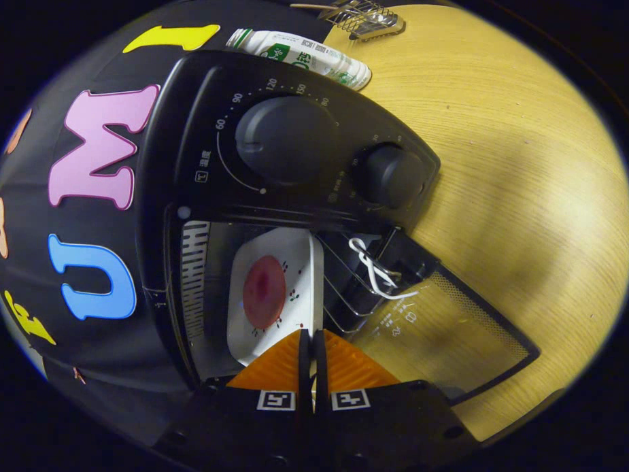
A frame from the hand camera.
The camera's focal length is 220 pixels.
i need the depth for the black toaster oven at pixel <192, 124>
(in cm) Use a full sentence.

In this image, the depth of the black toaster oven at pixel <192, 124> is roughly 5.5 centimeters.

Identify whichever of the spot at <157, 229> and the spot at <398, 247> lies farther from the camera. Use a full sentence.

Measured from the camera, the farther of the spot at <157, 229> and the spot at <398, 247> is the spot at <398, 247>.

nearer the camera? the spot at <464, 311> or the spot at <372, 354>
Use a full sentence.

Comparing the spot at <464, 311> and the spot at <372, 354>, the smaller distance from the camera belongs to the spot at <464, 311>.

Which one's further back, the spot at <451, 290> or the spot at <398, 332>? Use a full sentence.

Comparing the spot at <451, 290> with the spot at <398, 332>, the object at greater depth is the spot at <398, 332>.

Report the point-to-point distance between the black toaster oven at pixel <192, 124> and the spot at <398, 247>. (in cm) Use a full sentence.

The black toaster oven at pixel <192, 124> and the spot at <398, 247> sit about 13.8 centimeters from each other.

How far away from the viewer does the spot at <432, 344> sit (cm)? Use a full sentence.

The camera is separated from the spot at <432, 344> by 15.2 centimeters.

